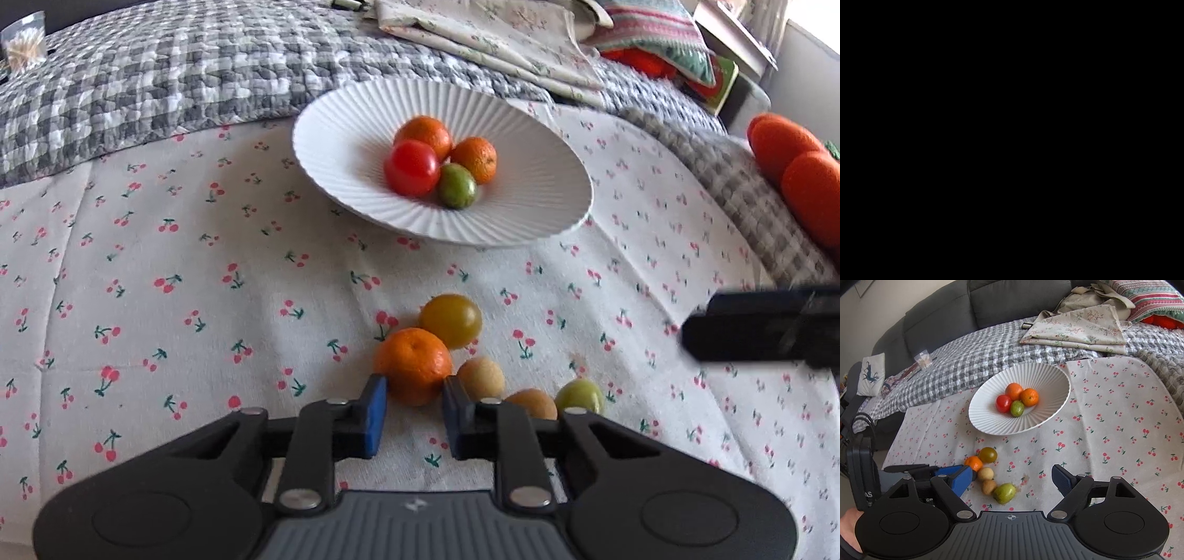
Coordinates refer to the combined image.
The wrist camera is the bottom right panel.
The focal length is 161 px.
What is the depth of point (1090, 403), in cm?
28.7
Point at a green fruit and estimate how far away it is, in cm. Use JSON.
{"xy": [1004, 492], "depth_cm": 21.5}
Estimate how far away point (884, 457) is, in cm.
104.9
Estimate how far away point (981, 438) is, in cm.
32.6
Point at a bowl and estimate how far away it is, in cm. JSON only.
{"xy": [1050, 401], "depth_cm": 29.7}
